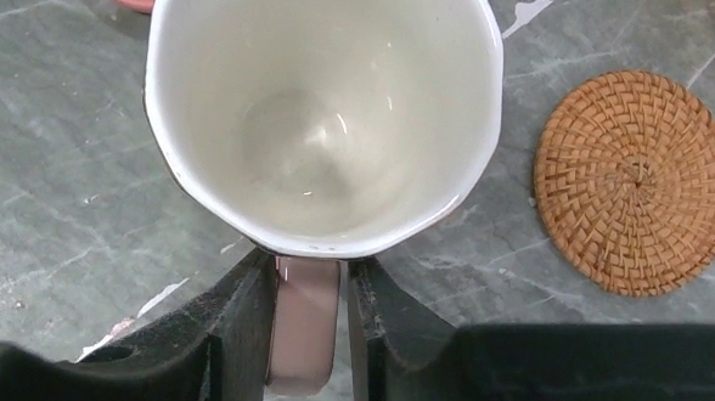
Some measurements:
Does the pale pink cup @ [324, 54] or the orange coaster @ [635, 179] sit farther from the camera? orange coaster
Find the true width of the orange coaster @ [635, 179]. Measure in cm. 10.5
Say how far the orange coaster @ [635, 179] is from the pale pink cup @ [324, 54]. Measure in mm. 176
